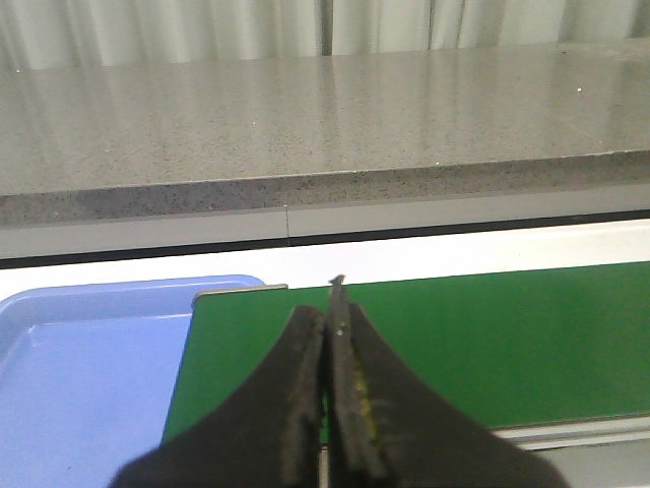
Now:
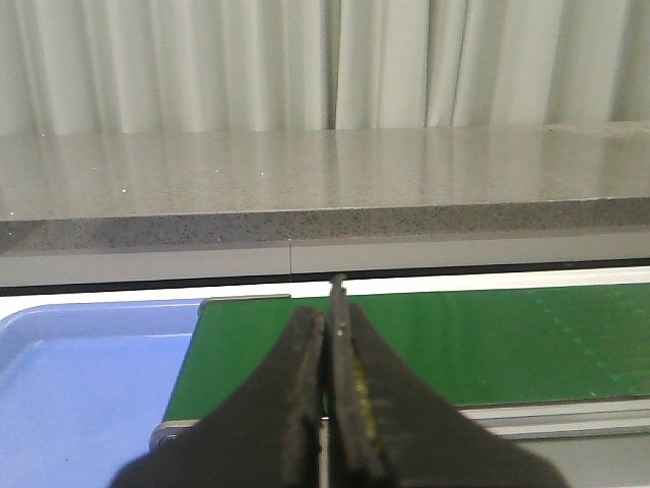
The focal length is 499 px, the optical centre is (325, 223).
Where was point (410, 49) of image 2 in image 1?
out of view
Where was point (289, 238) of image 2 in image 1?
[285, 204]
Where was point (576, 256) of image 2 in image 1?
[585, 212]
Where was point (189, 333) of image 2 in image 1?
[186, 319]
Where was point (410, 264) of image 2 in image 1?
[412, 225]
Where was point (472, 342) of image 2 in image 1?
[477, 344]
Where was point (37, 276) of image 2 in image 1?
[24, 249]
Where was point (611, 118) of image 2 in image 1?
[631, 32]
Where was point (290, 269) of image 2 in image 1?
[288, 233]
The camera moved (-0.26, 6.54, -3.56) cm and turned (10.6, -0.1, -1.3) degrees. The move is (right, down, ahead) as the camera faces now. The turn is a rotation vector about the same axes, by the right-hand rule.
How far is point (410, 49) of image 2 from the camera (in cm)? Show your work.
In image 1: out of view, so can't triangulate
Depth: about 112.8 cm
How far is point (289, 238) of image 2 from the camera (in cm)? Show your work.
In image 1: (285, 204)
Lens distortion: small
Corrected for the turn = (285, 204) rotated by (-10.6, 0.1, 1.3) degrees = (285, 296)
Disparity in y = 296 - 238 = 58 px
Pixels from centre = 296 - 223 = 73 px
Depth = (focal length * move down - pixels from centre * move ahead) / disparity = (499 * 6.54 - 73 * (-3.56)) / 58 = (3263.46 - (-259.88)) / 58 = 3523.34 / 58 = 60.7 cm
